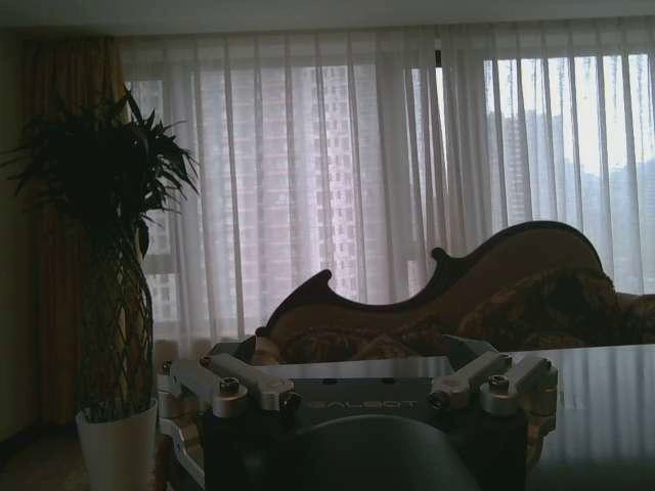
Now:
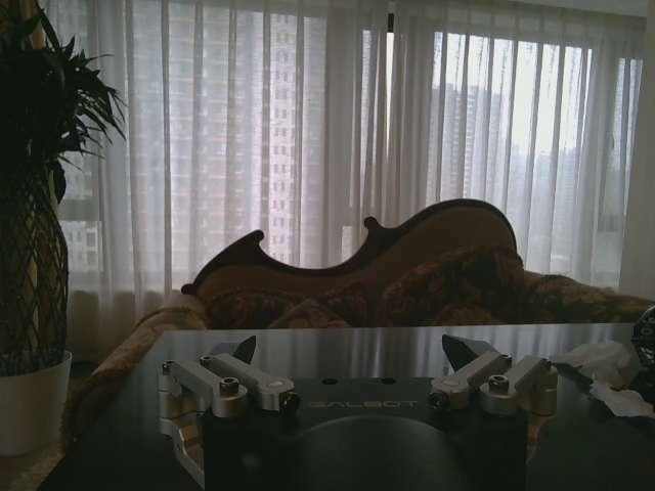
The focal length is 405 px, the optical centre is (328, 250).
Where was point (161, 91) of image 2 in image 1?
[224, 152]
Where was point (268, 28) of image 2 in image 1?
[319, 82]
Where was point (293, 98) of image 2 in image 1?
[345, 144]
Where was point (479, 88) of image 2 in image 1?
[537, 109]
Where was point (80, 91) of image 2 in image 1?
[159, 156]
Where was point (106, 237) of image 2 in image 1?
[183, 289]
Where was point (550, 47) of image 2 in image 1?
[610, 58]
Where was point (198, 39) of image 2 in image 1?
[256, 101]
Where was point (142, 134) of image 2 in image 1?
[210, 192]
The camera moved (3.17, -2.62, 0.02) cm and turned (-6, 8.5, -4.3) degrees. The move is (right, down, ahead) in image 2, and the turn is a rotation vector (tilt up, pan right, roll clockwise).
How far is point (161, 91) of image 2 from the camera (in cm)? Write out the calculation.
Same point in image 1: (224, 152)
Lens distortion: small
Corrected for the turn = (224, 152) rotated by (6, -8.5, 4.3) degrees = (162, 89)
Parallax in y = 89 − 91 = -2 px, too small to triangulate
Depth by eye ≈ 229.4 cm
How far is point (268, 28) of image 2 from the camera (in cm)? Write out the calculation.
Same point in image 1: (319, 82)
Lens distortion: small
Corrected for the turn = (319, 82) rotated by (6, -8.5, 4.3) degrees = (271, 25)
Parallax in x = 271 − 268 = 3 px, too small to triangulate
Depth by eye ≈ 235.3 cm
